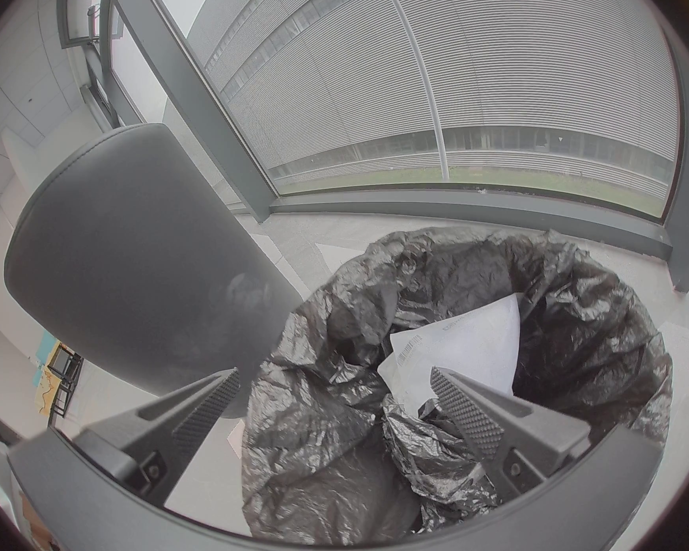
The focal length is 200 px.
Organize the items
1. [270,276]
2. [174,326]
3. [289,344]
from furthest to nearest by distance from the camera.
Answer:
1. [270,276]
2. [174,326]
3. [289,344]

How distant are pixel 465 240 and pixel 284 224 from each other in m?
0.783

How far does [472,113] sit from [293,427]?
0.562 metres

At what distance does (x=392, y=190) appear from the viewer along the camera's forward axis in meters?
0.578

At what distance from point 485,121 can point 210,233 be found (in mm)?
539

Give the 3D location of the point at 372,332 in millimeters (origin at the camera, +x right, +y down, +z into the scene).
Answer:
(19, 39, 136)

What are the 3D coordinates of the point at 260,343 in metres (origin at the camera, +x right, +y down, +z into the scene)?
(-0.109, 0.090, 0.249)

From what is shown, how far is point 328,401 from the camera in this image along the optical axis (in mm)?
114

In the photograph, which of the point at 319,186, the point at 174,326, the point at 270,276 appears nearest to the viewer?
the point at 174,326

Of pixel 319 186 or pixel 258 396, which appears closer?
pixel 258 396

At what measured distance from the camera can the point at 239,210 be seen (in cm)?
118.2

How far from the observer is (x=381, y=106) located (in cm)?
41.0

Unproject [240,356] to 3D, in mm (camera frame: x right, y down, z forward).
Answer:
(-128, 102, 227)

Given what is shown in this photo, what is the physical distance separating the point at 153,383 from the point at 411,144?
675 mm

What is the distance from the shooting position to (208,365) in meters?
0.198

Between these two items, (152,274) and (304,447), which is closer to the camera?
(304,447)

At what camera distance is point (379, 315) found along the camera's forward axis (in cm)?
13.4

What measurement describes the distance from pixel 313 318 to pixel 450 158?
0.516 metres

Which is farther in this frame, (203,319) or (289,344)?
(203,319)

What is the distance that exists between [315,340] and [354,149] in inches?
23.67

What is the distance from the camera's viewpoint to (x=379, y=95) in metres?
0.388

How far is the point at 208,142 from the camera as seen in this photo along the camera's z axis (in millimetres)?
644

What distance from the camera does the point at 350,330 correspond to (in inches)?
5.10
